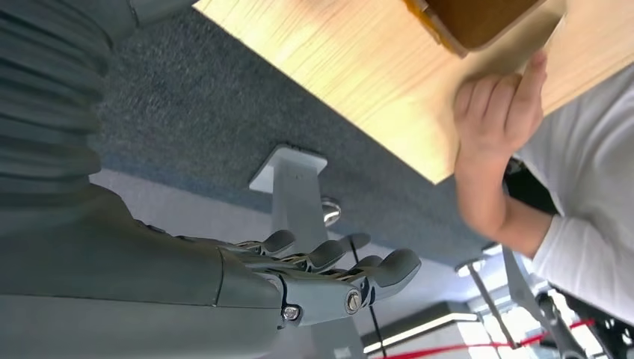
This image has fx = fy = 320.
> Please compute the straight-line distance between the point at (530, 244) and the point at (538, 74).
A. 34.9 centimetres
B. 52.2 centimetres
A
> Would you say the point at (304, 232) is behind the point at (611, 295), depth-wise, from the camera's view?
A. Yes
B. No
A
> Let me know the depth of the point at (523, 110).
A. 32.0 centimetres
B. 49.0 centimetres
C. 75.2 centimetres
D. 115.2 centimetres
A
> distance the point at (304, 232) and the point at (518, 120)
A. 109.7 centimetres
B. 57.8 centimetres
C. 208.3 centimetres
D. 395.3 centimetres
A
